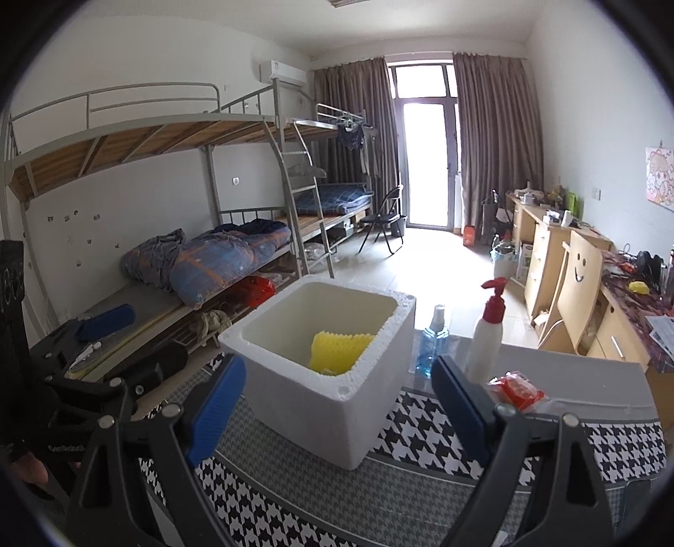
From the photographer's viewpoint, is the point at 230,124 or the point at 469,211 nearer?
the point at 230,124

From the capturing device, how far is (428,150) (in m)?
3.113

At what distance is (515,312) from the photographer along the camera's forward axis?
164.5 centimetres

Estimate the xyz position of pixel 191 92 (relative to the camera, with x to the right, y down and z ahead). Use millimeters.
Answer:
(-1424, -1903, 1677)

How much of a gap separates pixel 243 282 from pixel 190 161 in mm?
1340

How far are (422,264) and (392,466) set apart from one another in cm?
246.4

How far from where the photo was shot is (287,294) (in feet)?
1.100

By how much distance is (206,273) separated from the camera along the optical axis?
1.200m

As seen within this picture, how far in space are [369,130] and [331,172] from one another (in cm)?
98.4

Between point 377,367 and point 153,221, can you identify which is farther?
point 153,221

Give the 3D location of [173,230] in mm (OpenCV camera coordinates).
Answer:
(-1491, -518, 1980)

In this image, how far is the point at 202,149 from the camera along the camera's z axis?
6.659 feet

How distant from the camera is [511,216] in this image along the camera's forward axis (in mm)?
2313

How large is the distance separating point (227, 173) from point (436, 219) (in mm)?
2865

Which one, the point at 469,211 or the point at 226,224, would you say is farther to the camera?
the point at 469,211

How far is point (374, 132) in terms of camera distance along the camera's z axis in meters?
3.047

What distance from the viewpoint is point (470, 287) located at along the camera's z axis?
6.758ft

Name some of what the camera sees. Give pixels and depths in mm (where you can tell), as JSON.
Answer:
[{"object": "box", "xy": [320, 404], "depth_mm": 192}, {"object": "red packet", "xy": [518, 389], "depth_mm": 289}, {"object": "blue spray bottle", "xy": [432, 343], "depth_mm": 354}, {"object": "chair", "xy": [577, 274]}]
